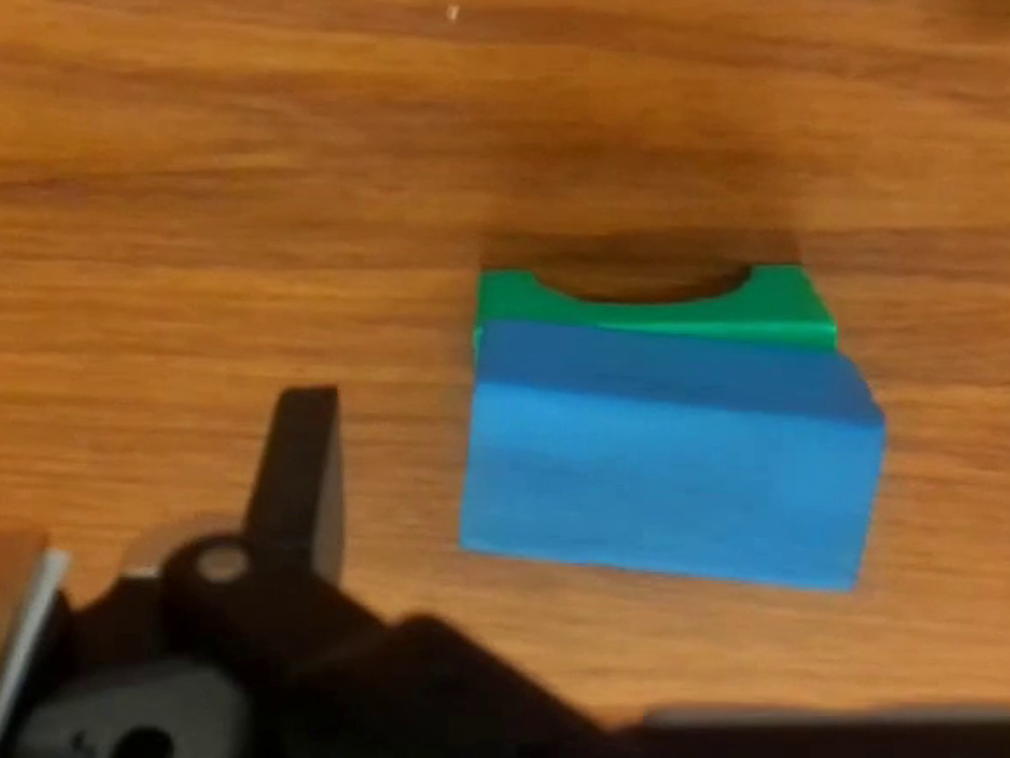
how long the blue rectangular block at (x=673, y=458) in real life
6.0 cm
In this picture, how far from the camera is the blue rectangular block at (x=673, y=458)?
18.8 cm
Tell me how wide the blue rectangular block at (x=673, y=458) is.
3.8 cm
What's the distance from my viewpoint to the green arch at (x=784, y=303)?
22.1 cm
